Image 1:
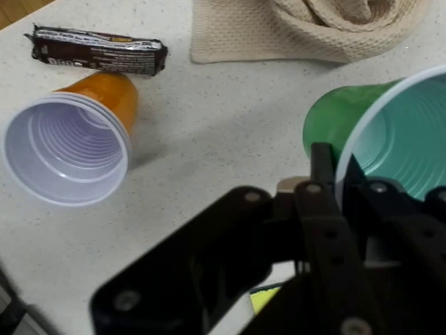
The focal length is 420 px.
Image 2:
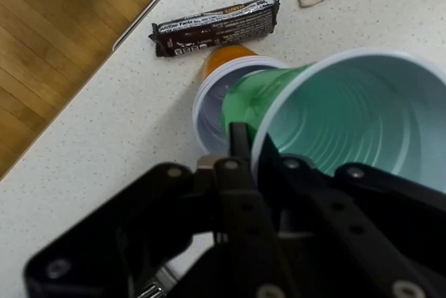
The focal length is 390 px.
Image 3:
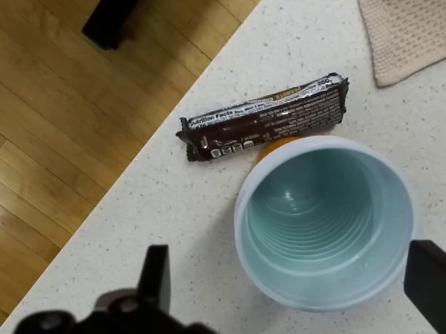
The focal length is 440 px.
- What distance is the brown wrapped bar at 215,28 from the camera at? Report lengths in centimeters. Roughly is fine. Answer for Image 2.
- 37 centimeters
